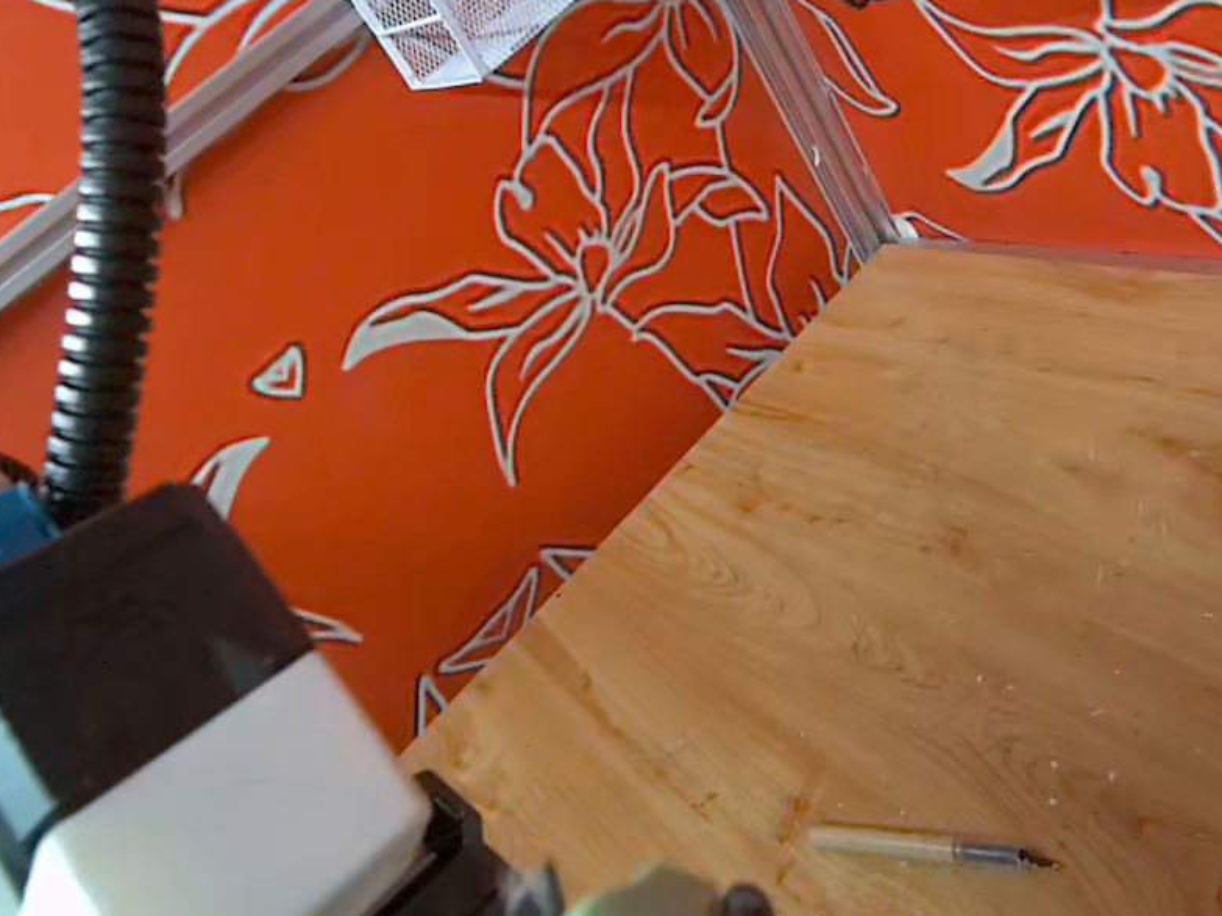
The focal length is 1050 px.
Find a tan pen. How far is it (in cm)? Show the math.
Pixel: (857, 838)
Endpoints: (809, 832), (1055, 863)
Span in pixels = √((1055 − 809)² + (863 − 832)²) = 248 px
True span ≈ 12.1 cm
Distance from the camera = focal length × true span / span in pixels = 1050 × 12.1 / 248 = 51.2 cm
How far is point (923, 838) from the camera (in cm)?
50.2
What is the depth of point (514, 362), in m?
0.84
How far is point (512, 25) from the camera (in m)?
0.67
